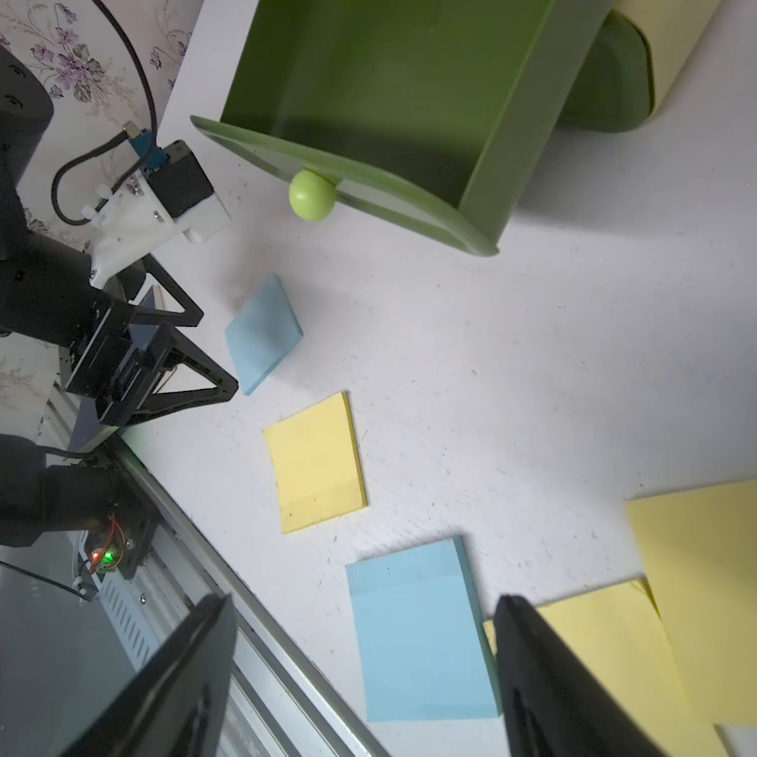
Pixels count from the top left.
- Side offset from my fingertips to the light blue sticky note at <423, 645>? In centimetres, please. Digits only. Positive means left.
= -3.8
- wrist camera: gripper needs up or down to point at the light blue sticky note at <423, 645>?
= down
